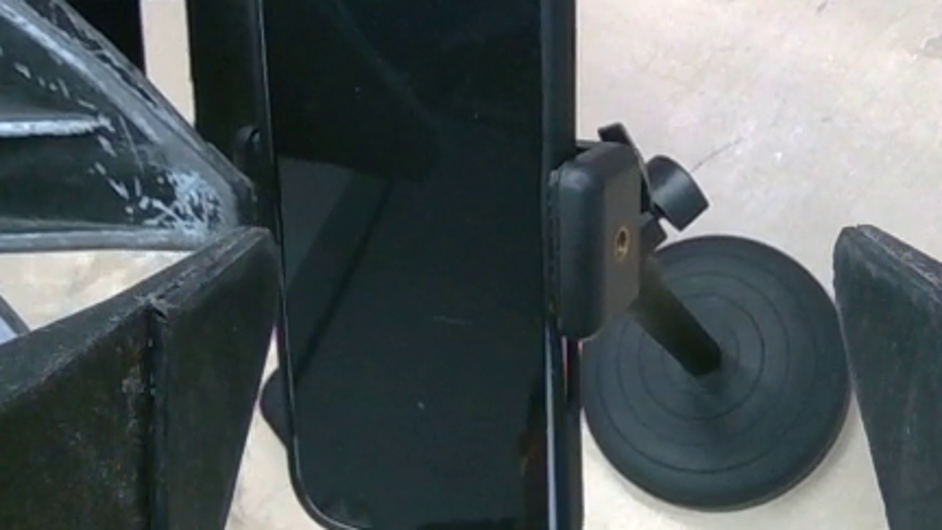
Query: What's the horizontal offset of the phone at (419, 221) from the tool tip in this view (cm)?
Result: 2.9 cm left
